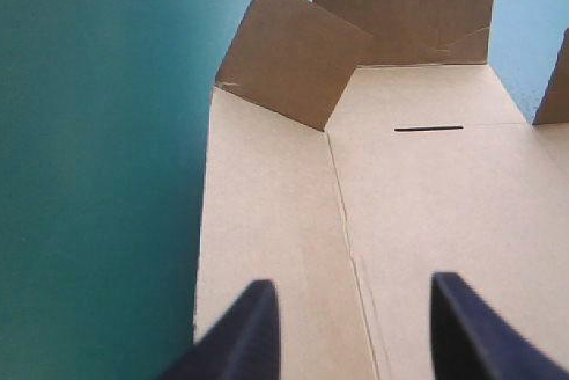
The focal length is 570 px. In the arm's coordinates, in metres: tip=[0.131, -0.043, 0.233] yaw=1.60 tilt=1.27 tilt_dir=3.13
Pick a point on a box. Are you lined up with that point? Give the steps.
Box: pixel (470, 219)
Spot straight below the gripper: below the picture
Gap right in the picture ≈ 0.102 m
Gap up in the picture ≈ 0.218 m
Picture right, in the arm's axes = (cos(yaw), sin(yaw)) = (cos(1.60), sin(1.60)) = (-0.029, 1.000)
Picture up, in the arm's axes = (-sin(yaw), cos(yaw)) = (-1.000, -0.029)
Move = gap right × picture right + gap up × picture up = 0.102 × (-0.029, 1.000) + 0.218 × (-1.000, -0.029) = (-0.221, 0.096) m
Goal = tip + move = (0.131, -0.043) + (-0.221, 0.096) = (-0.090, 0.053) m
Length of the move = √((-0.221)² + 0.096²) = 0.241 m
Lined up (within 0.02 m)? 0.241 ≥ 0.02, so no
